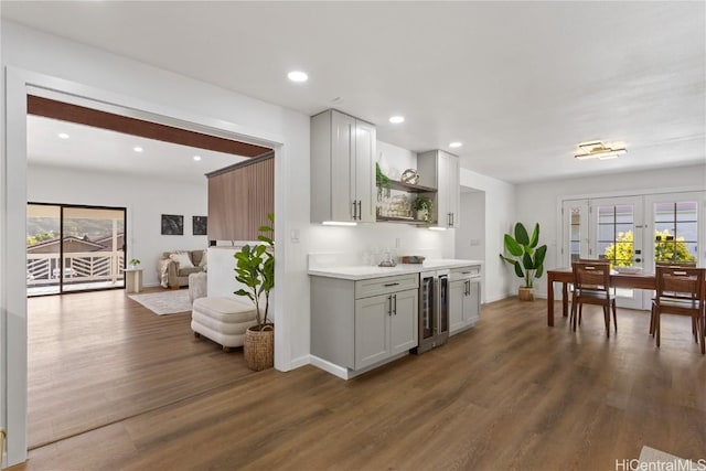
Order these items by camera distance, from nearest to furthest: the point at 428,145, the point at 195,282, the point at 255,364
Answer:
the point at 255,364, the point at 428,145, the point at 195,282

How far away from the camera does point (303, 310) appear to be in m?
3.50

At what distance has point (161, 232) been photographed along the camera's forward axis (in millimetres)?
8883

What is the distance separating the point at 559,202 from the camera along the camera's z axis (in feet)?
23.4

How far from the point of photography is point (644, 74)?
8.64 feet

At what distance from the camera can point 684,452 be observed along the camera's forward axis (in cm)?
206

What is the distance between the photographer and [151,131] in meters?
3.80

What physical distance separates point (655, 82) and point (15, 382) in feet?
16.1

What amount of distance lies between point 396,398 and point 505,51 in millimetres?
2683

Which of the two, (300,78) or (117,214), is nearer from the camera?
(300,78)

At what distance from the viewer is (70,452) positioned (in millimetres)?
2055

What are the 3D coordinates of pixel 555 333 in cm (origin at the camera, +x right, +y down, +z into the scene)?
(272, 132, 460)

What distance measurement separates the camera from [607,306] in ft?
14.9

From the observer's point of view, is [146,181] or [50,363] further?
[146,181]

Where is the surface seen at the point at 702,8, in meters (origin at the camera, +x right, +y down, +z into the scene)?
(1.90, -1.23, 1.86)

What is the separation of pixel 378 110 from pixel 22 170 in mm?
2756

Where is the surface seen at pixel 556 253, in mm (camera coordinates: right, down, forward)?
(4281, 371, 7203)

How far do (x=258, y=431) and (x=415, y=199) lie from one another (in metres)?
3.58

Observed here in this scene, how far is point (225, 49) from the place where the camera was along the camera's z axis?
7.59 feet

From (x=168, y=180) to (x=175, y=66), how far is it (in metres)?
7.28

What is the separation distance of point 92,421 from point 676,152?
24.3ft

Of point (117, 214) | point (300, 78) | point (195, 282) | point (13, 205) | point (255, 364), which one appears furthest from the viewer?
point (117, 214)
